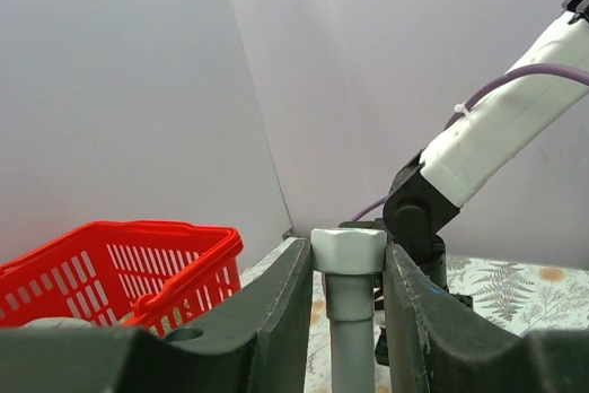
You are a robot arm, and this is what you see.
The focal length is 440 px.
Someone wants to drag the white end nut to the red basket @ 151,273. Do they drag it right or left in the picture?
Left.
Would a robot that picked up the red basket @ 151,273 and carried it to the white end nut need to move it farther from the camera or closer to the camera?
Closer.
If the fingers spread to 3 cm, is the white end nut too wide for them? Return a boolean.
False
